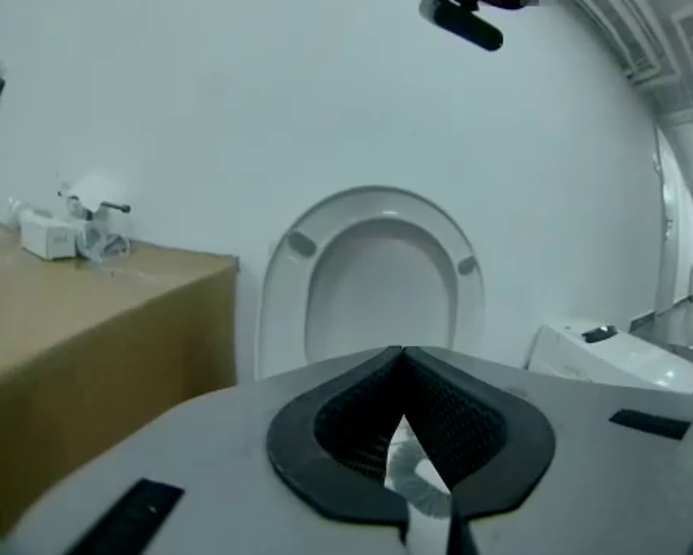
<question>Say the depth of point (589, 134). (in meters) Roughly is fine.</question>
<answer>0.58</answer>
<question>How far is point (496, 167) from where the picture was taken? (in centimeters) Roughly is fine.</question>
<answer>56</answer>
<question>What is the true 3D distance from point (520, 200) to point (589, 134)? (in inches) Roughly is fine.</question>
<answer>25</answer>
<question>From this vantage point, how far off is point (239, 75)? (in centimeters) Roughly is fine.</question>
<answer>43</answer>
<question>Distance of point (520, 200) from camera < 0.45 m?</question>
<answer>No</answer>
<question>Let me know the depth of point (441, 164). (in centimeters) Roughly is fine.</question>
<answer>54</answer>
